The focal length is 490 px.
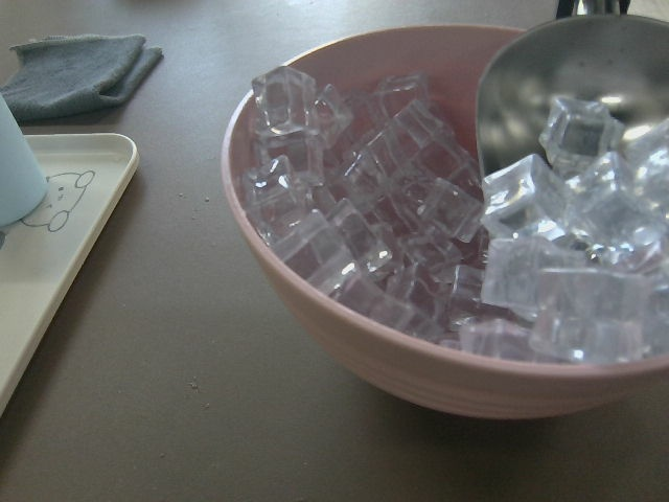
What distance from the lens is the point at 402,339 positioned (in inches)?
4.93

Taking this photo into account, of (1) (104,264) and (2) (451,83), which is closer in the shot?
(2) (451,83)

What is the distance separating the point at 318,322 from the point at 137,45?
43.0 cm

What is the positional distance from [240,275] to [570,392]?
0.640ft

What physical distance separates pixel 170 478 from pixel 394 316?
12.4 cm

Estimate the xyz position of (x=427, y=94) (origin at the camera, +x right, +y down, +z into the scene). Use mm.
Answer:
(48, -83, 254)

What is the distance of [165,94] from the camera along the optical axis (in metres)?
0.419

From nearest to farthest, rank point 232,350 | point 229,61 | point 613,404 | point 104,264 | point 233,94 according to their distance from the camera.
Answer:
point 613,404 → point 232,350 → point 104,264 → point 233,94 → point 229,61

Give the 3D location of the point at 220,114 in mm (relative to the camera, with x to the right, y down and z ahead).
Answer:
(-92, -112, 391)

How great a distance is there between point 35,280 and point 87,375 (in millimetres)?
84

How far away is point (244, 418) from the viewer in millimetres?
227

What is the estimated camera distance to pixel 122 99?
41.7 centimetres

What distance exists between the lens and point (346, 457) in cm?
21.1

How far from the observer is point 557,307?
141 mm

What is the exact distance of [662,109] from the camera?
197 mm

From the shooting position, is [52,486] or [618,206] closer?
[618,206]

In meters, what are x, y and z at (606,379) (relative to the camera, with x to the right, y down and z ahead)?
(0.067, 0.031, 0.119)

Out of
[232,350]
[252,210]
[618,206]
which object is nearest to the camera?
[618,206]

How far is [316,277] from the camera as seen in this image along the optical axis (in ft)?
0.610

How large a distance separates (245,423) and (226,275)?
3.54 inches

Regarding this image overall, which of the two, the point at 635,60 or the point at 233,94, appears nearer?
the point at 635,60

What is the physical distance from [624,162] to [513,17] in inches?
12.87

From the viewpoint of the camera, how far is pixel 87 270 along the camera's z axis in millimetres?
299
